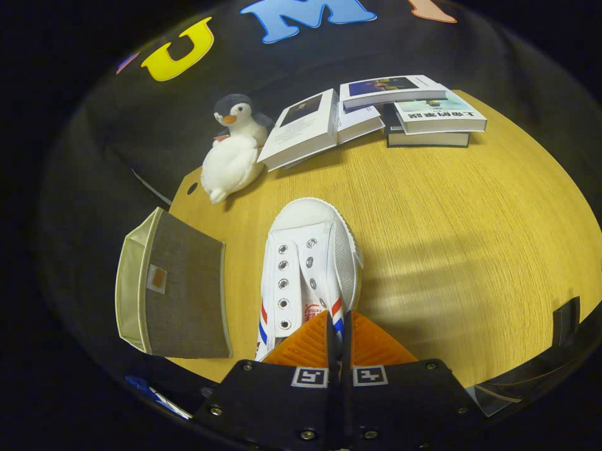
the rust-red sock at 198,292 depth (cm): rust-red sock not found
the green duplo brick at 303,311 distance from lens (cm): not found
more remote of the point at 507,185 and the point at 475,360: point at 507,185
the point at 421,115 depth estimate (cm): 27
